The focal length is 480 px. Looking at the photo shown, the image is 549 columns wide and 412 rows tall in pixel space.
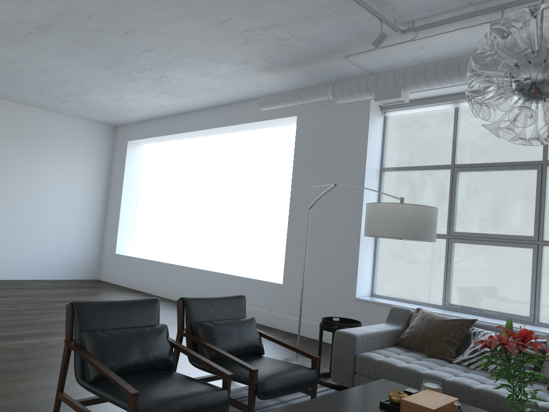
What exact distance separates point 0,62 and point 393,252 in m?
12.6

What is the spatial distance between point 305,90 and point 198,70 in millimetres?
1478

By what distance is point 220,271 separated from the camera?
7421mm

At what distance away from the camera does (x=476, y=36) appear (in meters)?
4.42

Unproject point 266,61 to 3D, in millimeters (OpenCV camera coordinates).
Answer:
(-97, -1678, 5523)

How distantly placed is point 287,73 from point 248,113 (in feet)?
4.74

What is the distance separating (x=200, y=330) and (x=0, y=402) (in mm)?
1332

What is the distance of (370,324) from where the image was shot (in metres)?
5.34

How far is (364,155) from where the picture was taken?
5.64 m

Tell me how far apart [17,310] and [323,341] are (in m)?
3.84

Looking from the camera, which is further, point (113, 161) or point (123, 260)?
point (113, 161)

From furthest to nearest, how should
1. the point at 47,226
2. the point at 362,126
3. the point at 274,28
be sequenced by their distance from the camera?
1. the point at 47,226
2. the point at 362,126
3. the point at 274,28

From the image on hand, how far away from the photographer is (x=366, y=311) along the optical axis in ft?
17.7

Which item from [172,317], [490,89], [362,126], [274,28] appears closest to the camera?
[490,89]

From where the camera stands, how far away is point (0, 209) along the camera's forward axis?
8538mm

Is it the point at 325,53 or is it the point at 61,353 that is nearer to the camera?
the point at 61,353

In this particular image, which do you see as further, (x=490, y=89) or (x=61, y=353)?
(x=61, y=353)

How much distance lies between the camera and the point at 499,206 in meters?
17.3

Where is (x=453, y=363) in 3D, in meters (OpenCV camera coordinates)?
(1.34, 1.18, 3.55)

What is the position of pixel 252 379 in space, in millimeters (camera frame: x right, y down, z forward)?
(-137, 1087, 2990)

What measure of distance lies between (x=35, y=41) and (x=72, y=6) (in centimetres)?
130

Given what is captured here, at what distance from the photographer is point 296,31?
15.3 ft

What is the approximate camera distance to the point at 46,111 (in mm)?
9074
